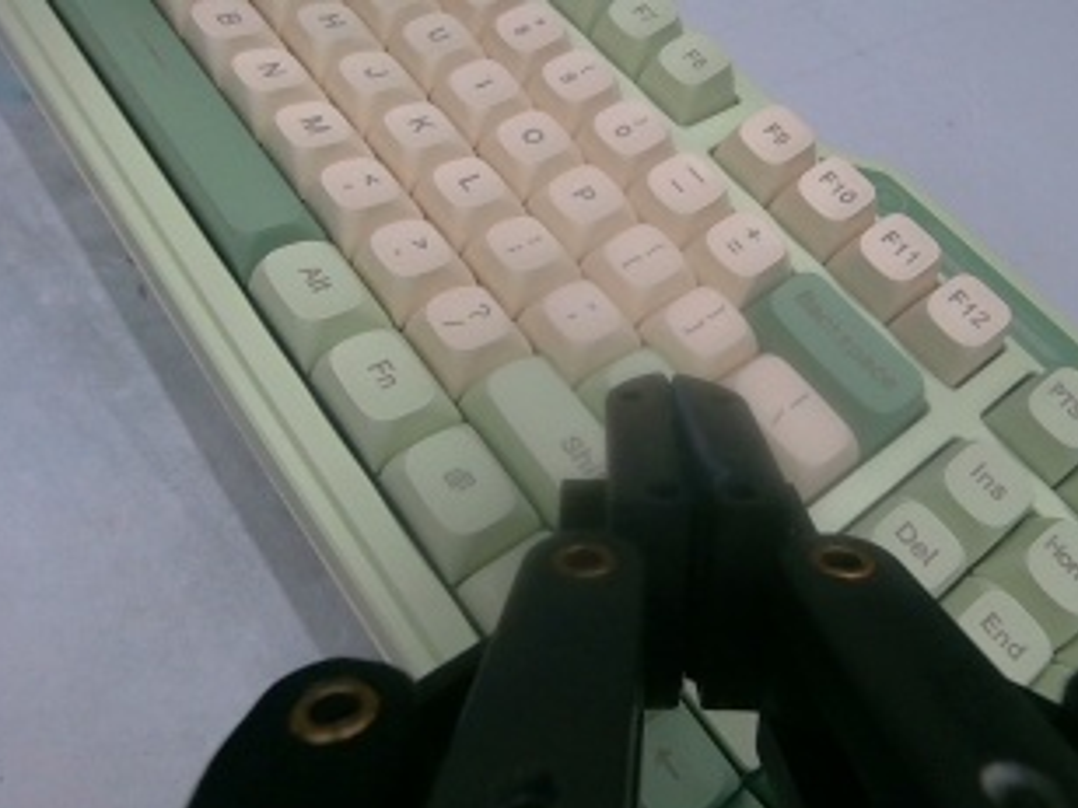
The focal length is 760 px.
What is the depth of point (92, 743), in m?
0.12
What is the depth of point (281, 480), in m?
0.13
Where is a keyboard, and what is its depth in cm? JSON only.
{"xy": [470, 208], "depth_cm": 15.0}
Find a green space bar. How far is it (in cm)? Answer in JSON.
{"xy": [236, 190], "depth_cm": 14.3}
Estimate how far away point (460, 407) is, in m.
0.13
